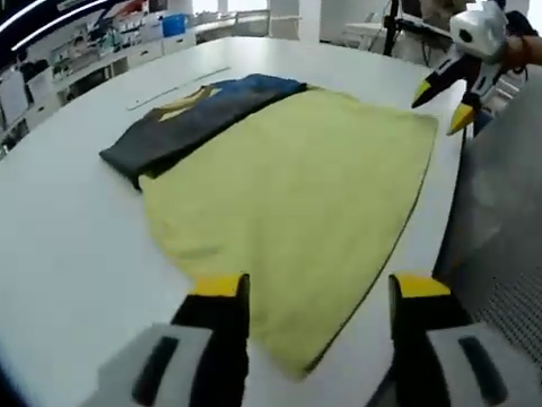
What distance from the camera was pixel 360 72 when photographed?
0.486 meters

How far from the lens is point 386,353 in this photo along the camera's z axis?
12.2cm

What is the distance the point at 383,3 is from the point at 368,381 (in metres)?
5.405

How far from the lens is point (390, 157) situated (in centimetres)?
25.0

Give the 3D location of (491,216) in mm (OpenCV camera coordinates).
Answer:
(183, 17, 137)

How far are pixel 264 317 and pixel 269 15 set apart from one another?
3.194m

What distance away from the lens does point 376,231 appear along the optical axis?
0.186m

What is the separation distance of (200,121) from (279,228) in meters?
0.227

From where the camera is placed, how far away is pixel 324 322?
0.468 ft

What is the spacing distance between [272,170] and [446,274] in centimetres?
19.7

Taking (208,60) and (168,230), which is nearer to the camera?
(168,230)

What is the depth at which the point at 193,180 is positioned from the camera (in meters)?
0.247

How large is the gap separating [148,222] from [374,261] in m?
0.207

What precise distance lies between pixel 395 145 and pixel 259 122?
0.189 meters

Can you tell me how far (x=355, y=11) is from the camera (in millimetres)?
3540

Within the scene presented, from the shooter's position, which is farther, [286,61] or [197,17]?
[197,17]

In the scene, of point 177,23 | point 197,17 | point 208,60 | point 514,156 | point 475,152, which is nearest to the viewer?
point 514,156

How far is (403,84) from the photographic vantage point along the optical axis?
436 mm

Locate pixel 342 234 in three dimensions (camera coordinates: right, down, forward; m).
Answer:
(0.058, 0.026, 0.188)

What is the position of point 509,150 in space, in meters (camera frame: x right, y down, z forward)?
(0.230, -0.045, 0.141)

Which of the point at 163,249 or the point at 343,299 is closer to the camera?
the point at 343,299

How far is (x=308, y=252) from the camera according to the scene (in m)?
0.181

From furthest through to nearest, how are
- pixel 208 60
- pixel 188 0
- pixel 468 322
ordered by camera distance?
pixel 188 0 → pixel 208 60 → pixel 468 322
